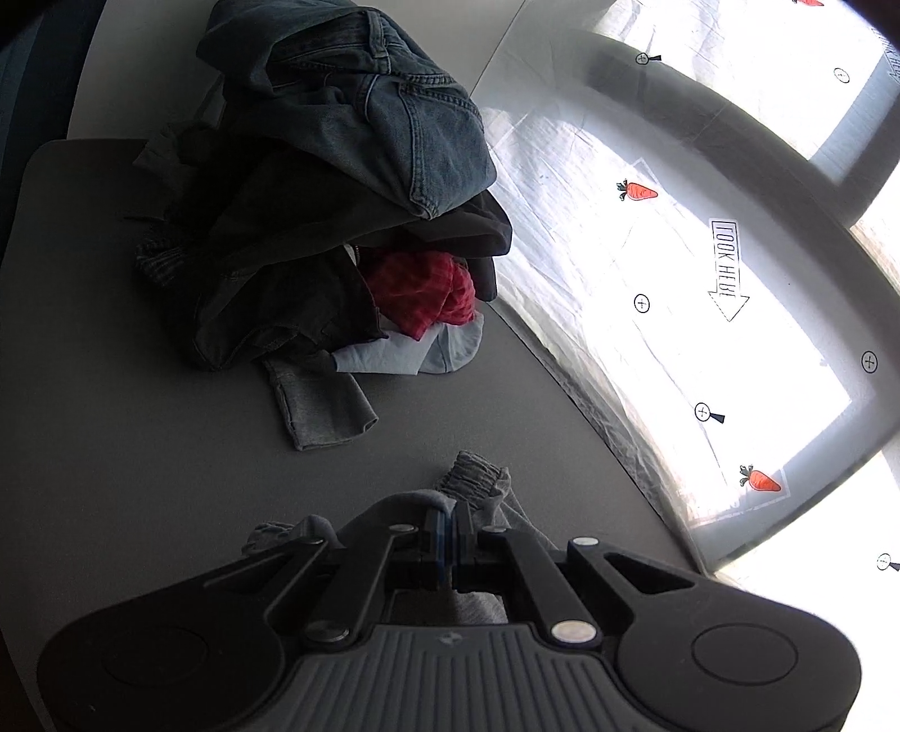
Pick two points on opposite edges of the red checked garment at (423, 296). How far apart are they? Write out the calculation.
True size ≈ 7.9 cm
Edge pixels: (409, 252), (433, 323)
Size in pixels = sqrt((433 - 409)^2 + (323 - 252)^2) = 75 px
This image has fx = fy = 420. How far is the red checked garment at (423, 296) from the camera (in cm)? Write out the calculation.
Depth = focal length * true size / size in pixels = 420 * 7.9 / 75 = 44.2 cm
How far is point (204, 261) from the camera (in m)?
0.272
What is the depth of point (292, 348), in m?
0.368
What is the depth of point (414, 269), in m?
0.403
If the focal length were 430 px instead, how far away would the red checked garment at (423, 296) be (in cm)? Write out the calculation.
Depth = focal length * true size / size in pixels = 430 * 7.9 / 75 = 45.3 cm
